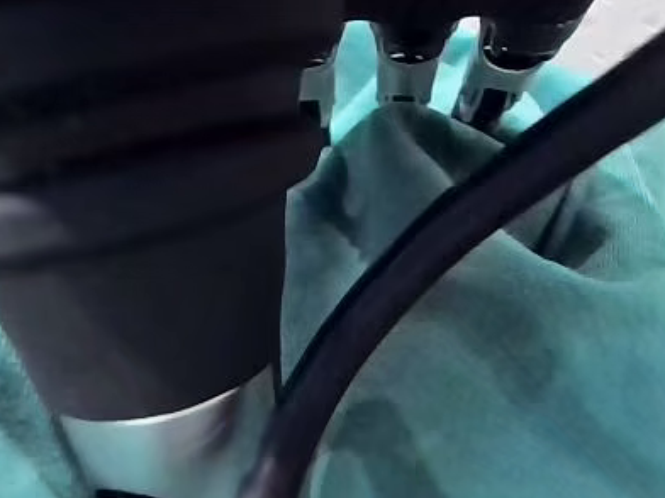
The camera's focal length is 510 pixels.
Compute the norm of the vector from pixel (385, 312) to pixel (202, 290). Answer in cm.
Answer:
2.7
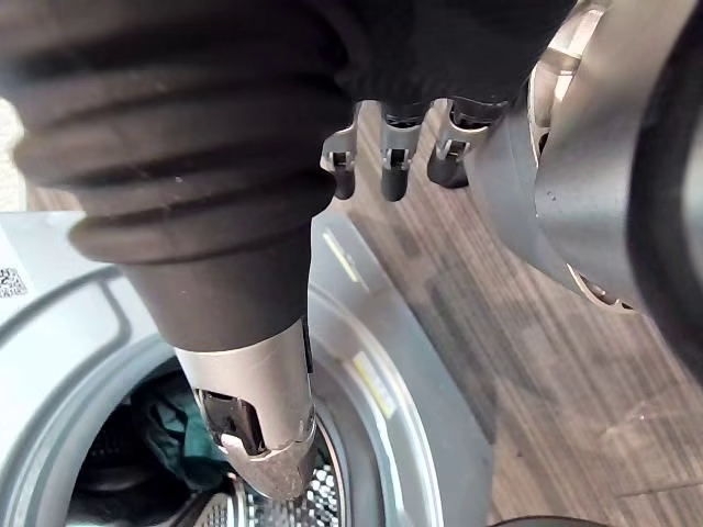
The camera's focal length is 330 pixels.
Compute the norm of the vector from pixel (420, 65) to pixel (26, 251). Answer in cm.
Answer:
26.8
